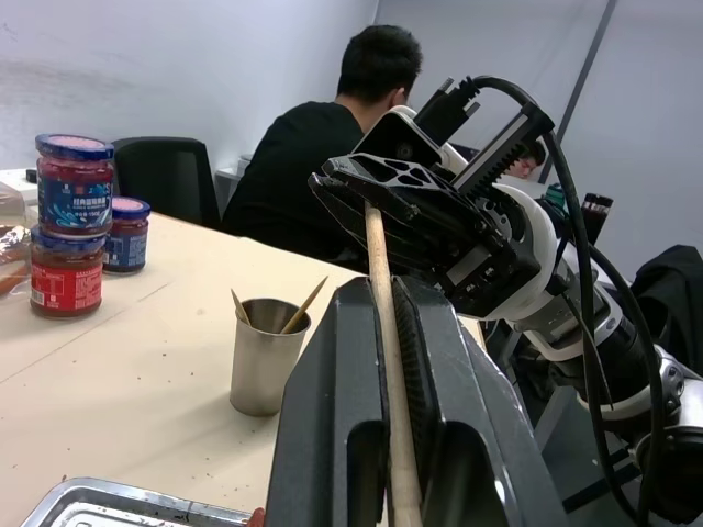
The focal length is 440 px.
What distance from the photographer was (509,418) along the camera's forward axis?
6.0 cm

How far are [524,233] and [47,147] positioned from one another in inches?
17.38

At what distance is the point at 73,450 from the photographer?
30.5 centimetres

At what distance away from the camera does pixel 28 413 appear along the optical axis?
32.9cm

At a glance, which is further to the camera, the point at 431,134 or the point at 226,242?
the point at 226,242

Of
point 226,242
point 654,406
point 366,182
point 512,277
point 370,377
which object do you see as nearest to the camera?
point 370,377

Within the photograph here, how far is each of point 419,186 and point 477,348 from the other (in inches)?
3.79

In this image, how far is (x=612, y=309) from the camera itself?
261mm

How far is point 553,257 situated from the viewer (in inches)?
7.87

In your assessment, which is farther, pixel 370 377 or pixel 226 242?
pixel 226 242

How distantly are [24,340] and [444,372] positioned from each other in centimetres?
46.9

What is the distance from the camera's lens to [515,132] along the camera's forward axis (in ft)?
0.595

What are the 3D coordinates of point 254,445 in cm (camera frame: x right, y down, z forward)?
(-7.6, 14.9, 35.7)

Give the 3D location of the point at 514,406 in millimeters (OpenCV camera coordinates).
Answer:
(24, 20, 62)

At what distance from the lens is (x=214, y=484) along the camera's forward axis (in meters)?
0.308

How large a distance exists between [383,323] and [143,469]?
0.294 metres

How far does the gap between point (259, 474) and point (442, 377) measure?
313 millimetres

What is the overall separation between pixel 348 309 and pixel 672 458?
0.283 meters

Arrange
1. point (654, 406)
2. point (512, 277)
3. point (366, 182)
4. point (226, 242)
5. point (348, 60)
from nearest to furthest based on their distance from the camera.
point (366, 182), point (512, 277), point (654, 406), point (226, 242), point (348, 60)

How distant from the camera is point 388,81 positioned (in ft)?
3.465

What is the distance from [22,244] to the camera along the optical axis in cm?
45.9

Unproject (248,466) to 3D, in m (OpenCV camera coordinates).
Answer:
(-0.076, 0.155, 0.334)

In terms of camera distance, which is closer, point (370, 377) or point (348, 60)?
point (370, 377)
